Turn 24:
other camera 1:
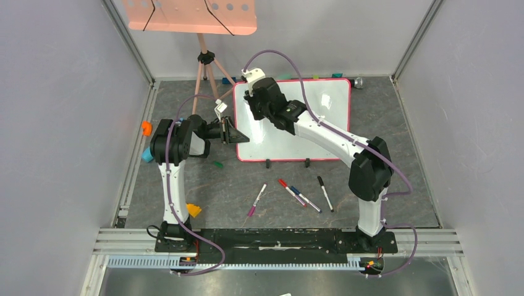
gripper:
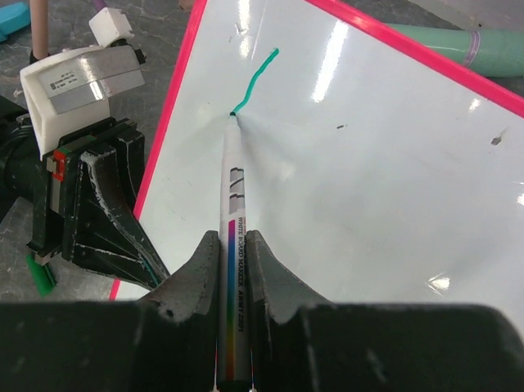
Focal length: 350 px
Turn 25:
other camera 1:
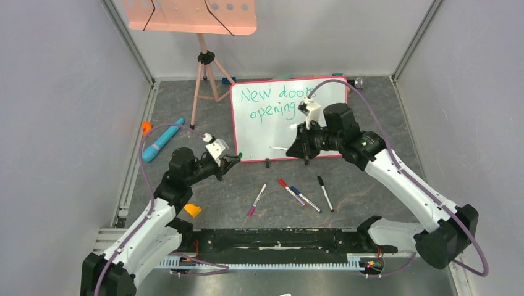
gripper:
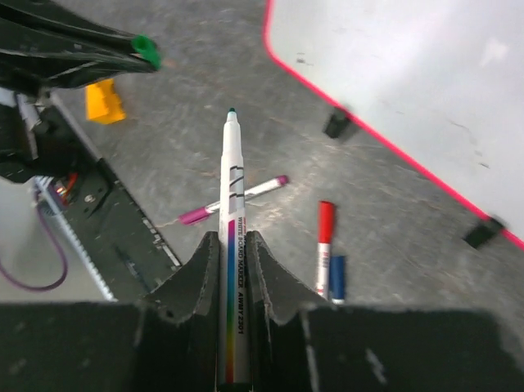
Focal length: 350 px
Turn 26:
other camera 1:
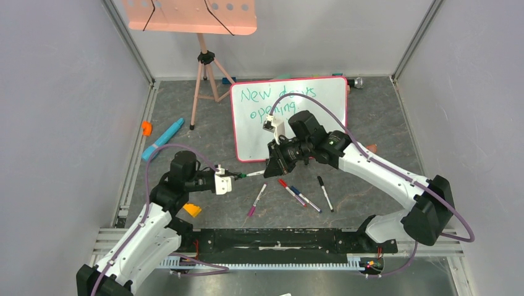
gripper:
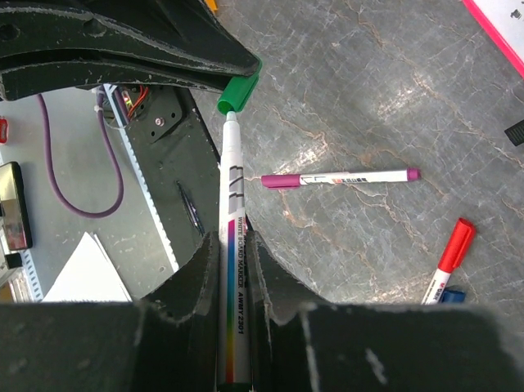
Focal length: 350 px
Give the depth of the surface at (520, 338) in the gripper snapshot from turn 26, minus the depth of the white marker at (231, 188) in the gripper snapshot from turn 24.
120 mm
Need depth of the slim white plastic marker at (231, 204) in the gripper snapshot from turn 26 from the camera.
140 mm
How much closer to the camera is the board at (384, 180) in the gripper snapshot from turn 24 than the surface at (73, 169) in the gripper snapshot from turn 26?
364 mm
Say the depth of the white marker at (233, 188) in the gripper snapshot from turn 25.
145 mm
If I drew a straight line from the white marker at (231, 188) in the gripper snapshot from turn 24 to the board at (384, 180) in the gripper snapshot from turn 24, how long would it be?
79 mm
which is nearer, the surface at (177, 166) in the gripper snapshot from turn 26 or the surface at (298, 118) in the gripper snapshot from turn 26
The surface at (298, 118) in the gripper snapshot from turn 26
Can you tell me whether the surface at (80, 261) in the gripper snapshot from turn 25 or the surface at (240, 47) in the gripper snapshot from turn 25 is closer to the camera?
The surface at (240, 47) in the gripper snapshot from turn 25
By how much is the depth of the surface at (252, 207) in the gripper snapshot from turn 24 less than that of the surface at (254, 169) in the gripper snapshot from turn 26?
165 mm
